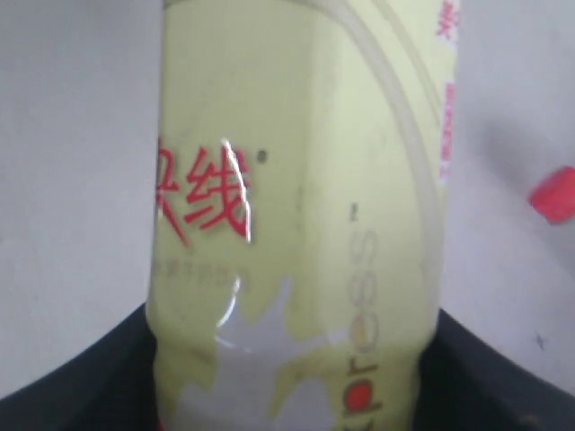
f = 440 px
How far away does the surface at x=312, y=347 sit from the point where this was shot?

about 70 millimetres

Measure the straight-line distance from the surface at x=539, y=46 to the yellow-labelled bottle seen at x=296, y=180.

about 302 millimetres

How far is the surface at x=541, y=98 from me, looking through this camera?

about 295 millimetres

